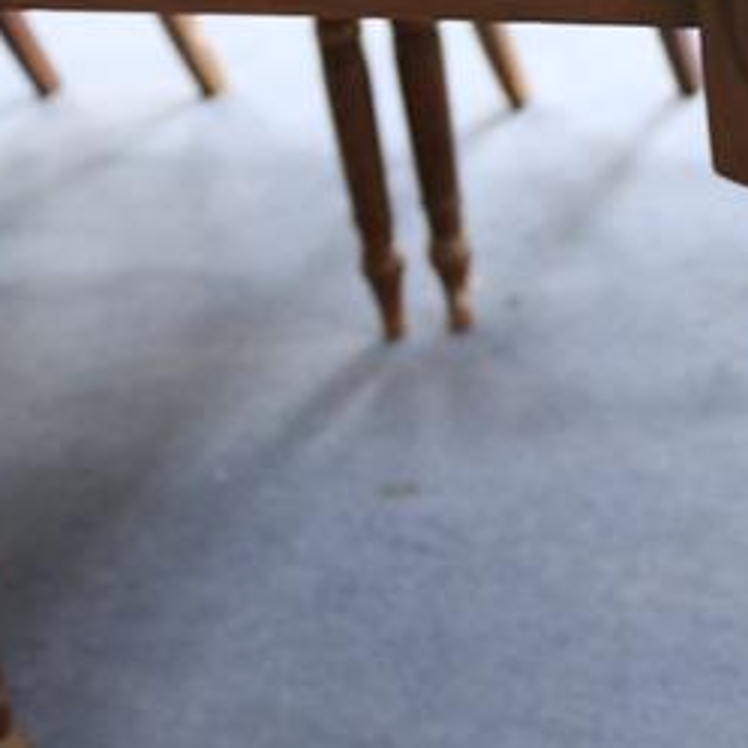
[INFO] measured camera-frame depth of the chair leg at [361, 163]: 92.7 inches.
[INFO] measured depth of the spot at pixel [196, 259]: 106.0 inches.
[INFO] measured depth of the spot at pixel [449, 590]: 85.5 inches.
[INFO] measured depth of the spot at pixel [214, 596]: 86.1 inches.
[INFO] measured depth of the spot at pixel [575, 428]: 92.8 inches.
